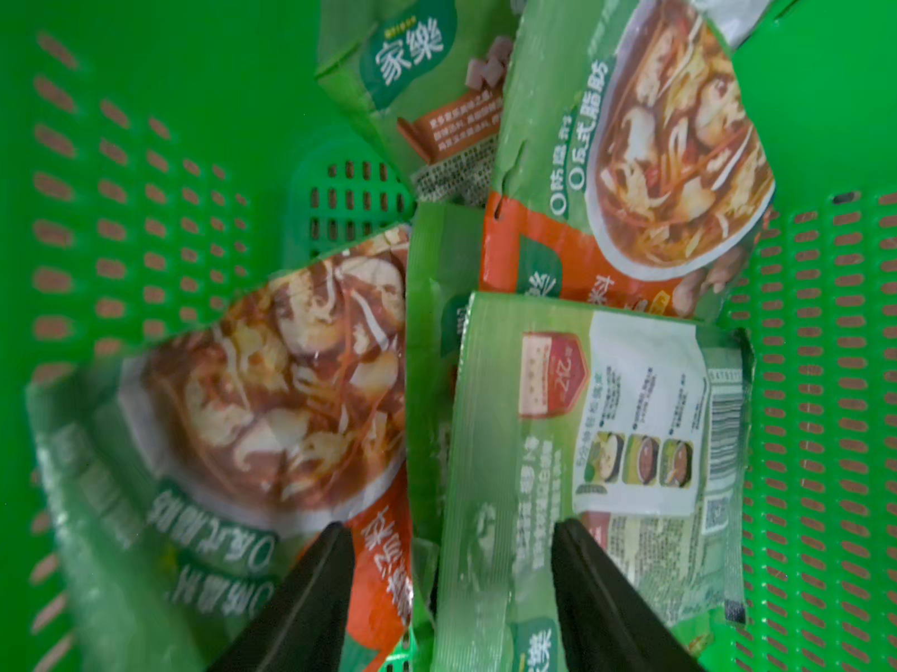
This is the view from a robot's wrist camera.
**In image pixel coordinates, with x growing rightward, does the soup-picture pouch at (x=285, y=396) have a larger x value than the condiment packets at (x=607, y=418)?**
no

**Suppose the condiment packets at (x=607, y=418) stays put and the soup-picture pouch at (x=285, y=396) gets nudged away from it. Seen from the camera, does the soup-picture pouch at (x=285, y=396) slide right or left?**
left

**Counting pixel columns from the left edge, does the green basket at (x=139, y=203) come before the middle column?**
yes

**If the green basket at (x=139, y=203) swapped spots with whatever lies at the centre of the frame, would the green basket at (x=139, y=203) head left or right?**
right

